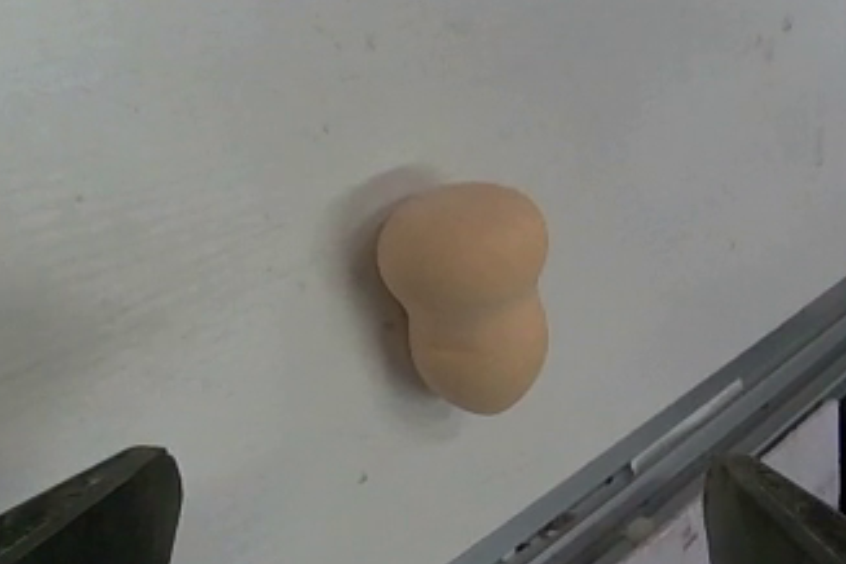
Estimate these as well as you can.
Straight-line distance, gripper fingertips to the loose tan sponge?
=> approximately 7.9 cm
